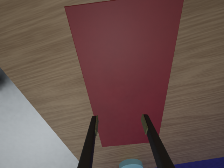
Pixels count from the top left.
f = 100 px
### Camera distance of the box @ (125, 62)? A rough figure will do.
About 13 centimetres.

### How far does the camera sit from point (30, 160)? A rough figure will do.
It's 184 centimetres away.

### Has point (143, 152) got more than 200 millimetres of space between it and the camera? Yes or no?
yes

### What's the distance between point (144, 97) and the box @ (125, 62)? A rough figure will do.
6 centimetres

